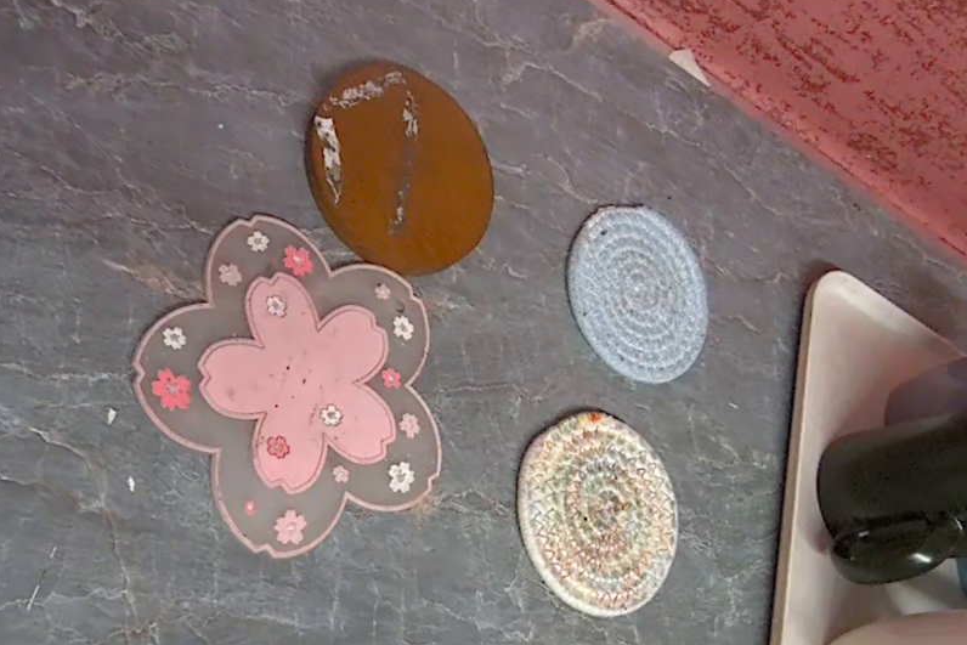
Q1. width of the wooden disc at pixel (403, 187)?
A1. 10.8 centimeters

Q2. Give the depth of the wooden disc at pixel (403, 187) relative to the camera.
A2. 43.8 centimeters

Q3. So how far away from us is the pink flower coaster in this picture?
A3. 39.3 centimeters

